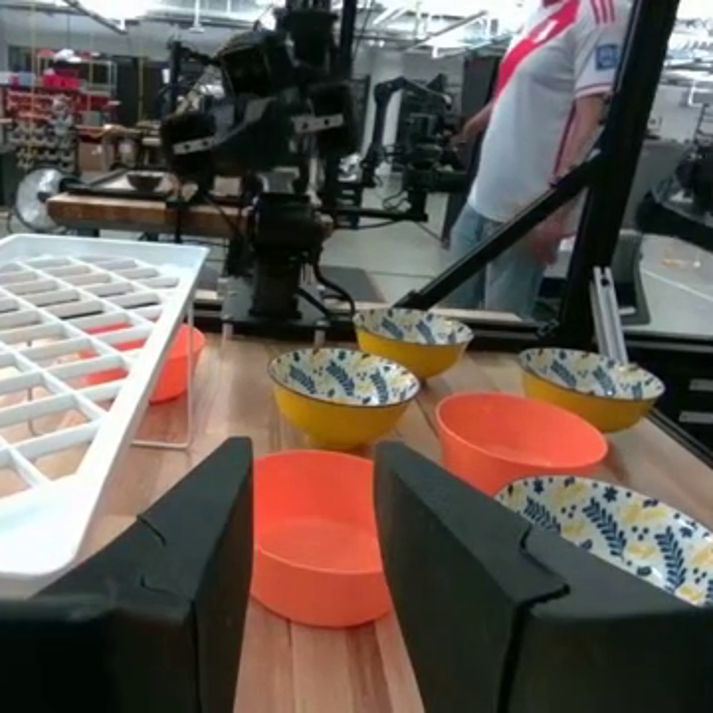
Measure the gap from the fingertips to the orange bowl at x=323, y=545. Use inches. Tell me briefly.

11.6 inches, roughly.

